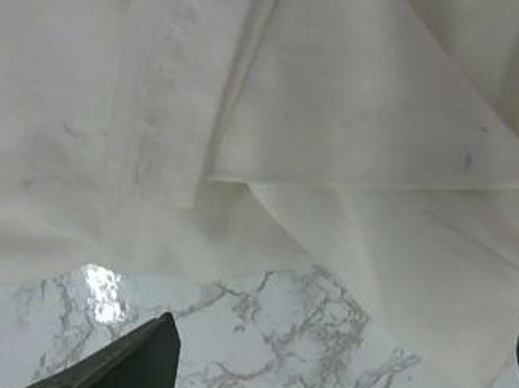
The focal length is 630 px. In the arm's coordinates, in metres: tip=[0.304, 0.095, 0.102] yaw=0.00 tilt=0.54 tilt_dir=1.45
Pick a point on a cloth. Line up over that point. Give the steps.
Cloth: at (386, 75)
Spot straight below the gripper: (332, 243)
Gap right in the picture: about 0.016 m
Gap up in the picture: about 0.056 m
Picture right, in the arm's axes = (cos(yaw), sin(yaw)) = (cos(0.00), sin(0.00)) = (1.000, 0.000)
Picture up, in the arm's axes = (-sin(yaw), cos(yaw)) = (0.000, 1.000)
Move = gap right * picture right + gap up * picture up = 0.016 * (1.000, 0.000) + 0.056 * (0.000, 1.000) = (0.016, 0.056) m
Target = tip + move = (0.304, 0.095) + (0.016, 0.056) = (0.320, 0.151) m
Distance to move = sqrt(0.016^2 + 0.056^2) = 0.058 m
Lined up already (within 0.02 m)? 0.058 >= 0.02, so no
